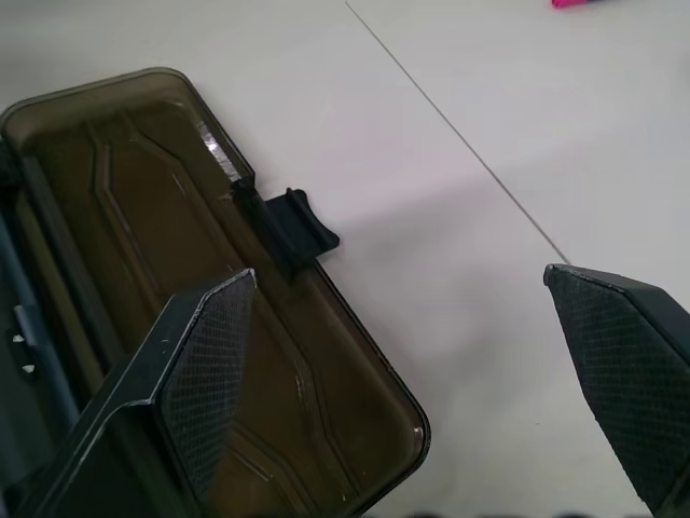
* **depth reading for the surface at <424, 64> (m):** 0.26
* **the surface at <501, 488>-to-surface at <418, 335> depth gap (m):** 0.03
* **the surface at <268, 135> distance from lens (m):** 0.21
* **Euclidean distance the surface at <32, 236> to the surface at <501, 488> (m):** 0.19
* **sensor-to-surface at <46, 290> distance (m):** 0.15
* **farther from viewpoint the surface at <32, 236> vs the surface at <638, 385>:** surface at <32, 236>
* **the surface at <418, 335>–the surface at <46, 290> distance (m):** 0.13
